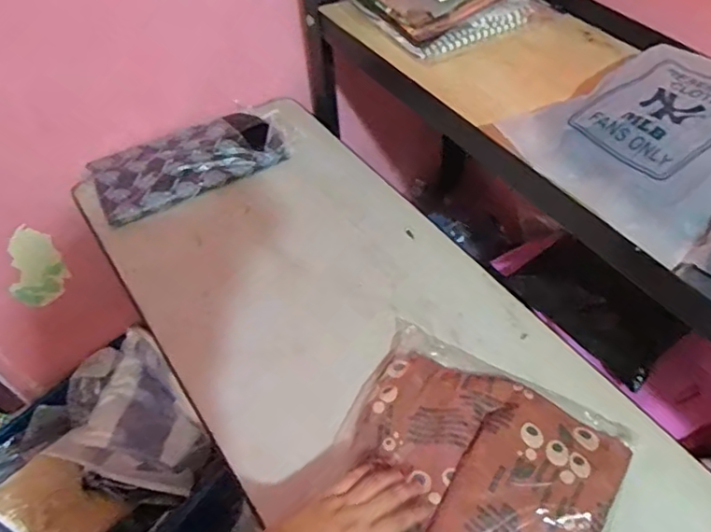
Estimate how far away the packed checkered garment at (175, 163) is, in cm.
104.6
